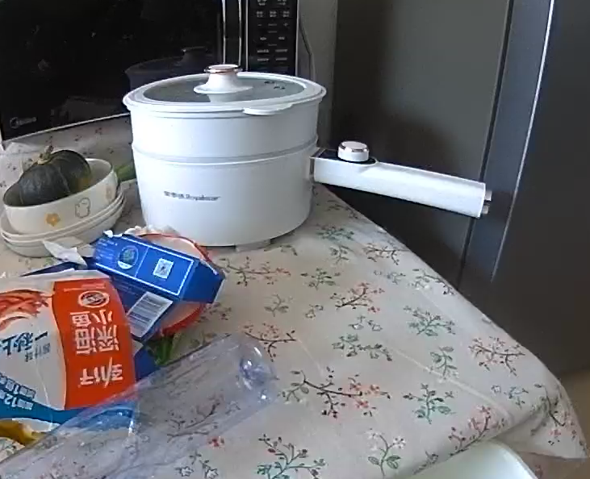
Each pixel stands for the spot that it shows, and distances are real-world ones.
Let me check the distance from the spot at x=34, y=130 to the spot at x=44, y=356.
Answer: A straight line from the spot at x=34, y=130 to the spot at x=44, y=356 would be 0.473 metres long.
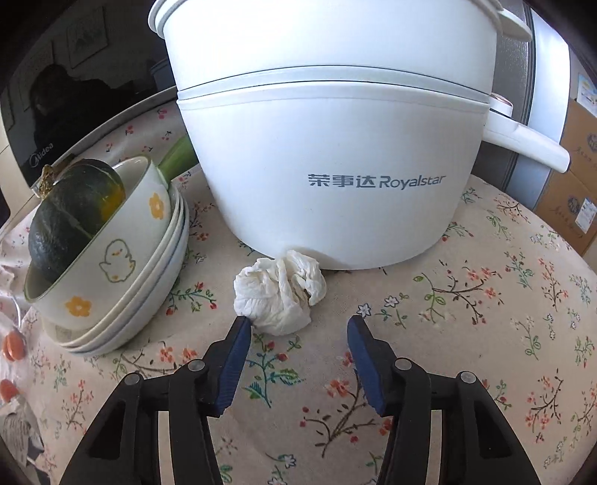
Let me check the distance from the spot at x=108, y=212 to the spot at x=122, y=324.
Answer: A straight line from the spot at x=108, y=212 to the spot at x=122, y=324 would be 0.070 metres long.
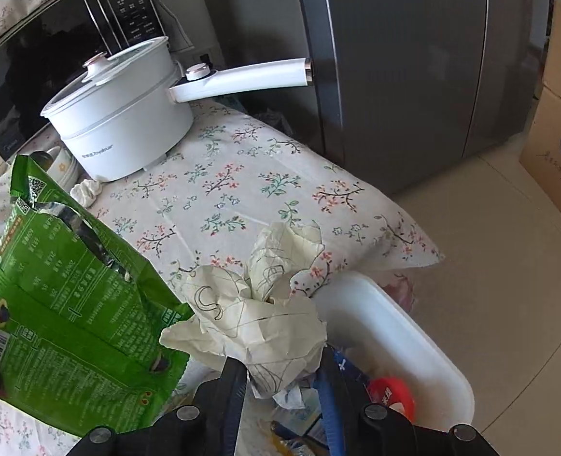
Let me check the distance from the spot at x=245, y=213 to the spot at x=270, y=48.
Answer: A straight line from the spot at x=245, y=213 to the spot at x=270, y=48 would be 0.411 metres long.
